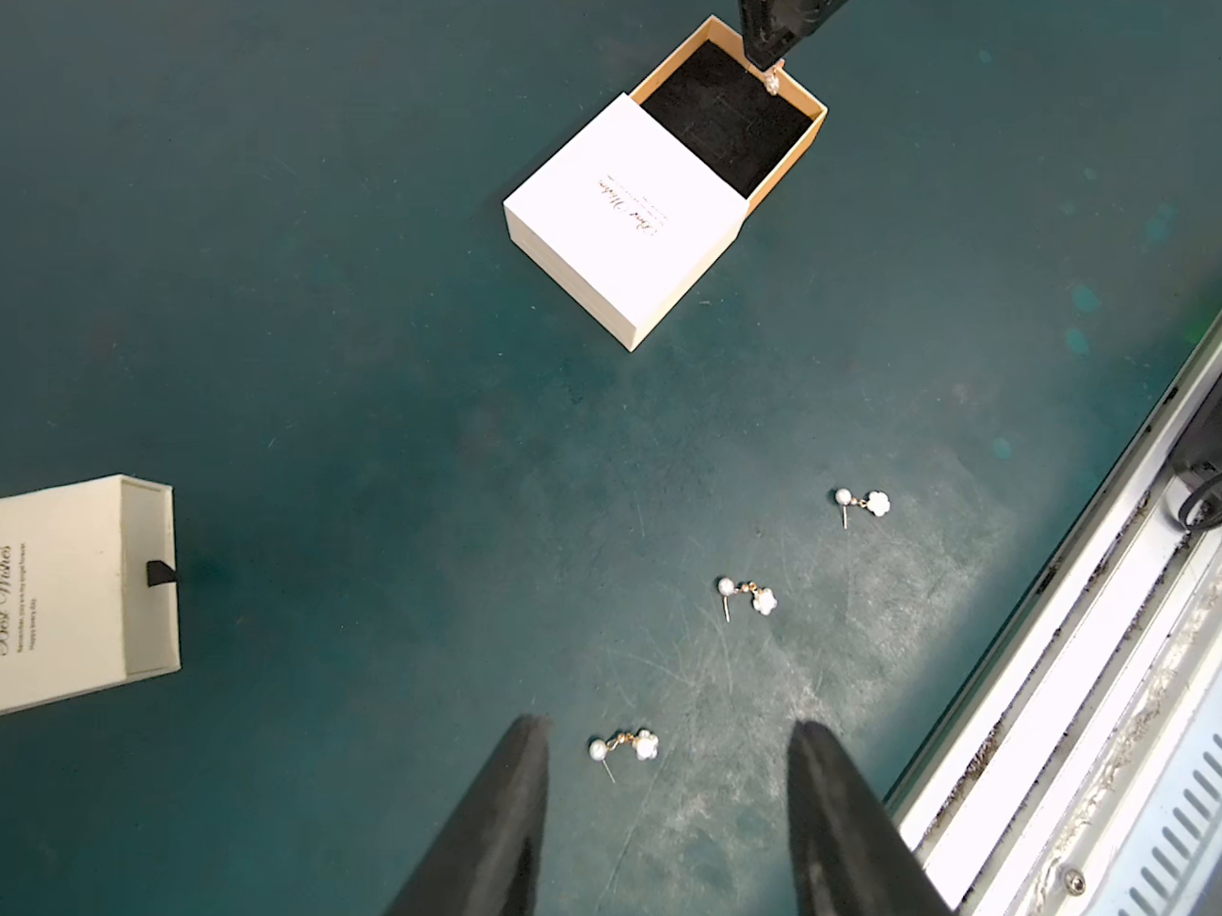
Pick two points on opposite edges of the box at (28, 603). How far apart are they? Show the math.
Physical size ≈ 7.8 cm
Edges: (8, 498), (48, 701)
Size in the image = √((48 − 8)² + (701 − 498)²) = 207 px
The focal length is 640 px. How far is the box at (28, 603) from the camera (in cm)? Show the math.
Depth = focal length × physical size ÷ size in the image = 640 × 7.8 ÷ 207 = 24.1 cm
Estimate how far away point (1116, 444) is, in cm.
36.4
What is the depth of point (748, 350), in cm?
35.2
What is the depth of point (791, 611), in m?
0.319
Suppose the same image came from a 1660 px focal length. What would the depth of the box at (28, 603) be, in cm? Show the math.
Depth = focal length × physical size ÷ size in the image = 1660 × 7.8 ÷ 207 = 62.6 cm
